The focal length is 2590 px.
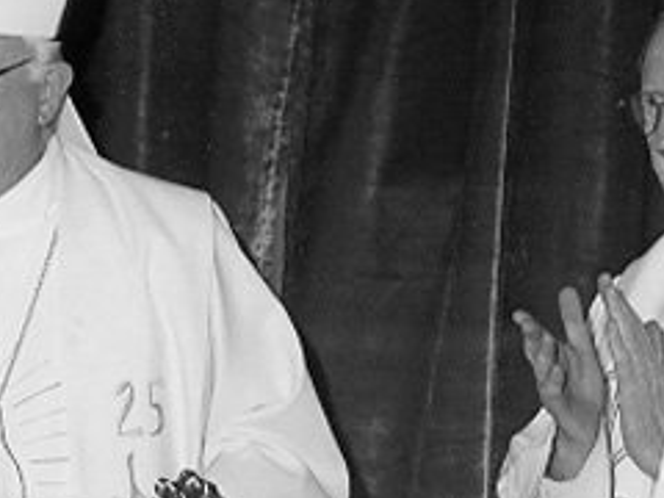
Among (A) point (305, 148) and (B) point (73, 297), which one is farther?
(A) point (305, 148)

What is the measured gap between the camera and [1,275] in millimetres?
3945

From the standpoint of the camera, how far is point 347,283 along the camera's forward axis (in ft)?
16.5

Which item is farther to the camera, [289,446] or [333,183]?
[333,183]

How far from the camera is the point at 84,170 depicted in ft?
13.3

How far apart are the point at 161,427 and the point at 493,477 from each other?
121cm

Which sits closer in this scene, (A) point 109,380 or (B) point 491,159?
(A) point 109,380

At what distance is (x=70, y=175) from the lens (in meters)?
4.01

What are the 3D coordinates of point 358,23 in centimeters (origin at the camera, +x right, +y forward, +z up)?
(5, 504, 44)

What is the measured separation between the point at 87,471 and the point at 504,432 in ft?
4.29

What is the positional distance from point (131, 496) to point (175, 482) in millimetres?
325

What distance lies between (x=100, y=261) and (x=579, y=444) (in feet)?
2.58

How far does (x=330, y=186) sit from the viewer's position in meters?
5.04

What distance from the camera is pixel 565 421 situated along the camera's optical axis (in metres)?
3.74

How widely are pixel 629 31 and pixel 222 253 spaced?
3.91 ft

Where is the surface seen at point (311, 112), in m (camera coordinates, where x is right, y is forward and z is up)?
(-0.04, 5.04, 0.27)

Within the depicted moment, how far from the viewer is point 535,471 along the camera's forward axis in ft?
12.7

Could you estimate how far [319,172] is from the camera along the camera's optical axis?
505cm

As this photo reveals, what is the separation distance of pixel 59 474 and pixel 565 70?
1531mm

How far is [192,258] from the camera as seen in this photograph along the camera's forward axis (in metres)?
4.01

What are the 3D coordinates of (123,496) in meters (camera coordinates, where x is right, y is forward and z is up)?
(-0.31, 3.81, -0.37)
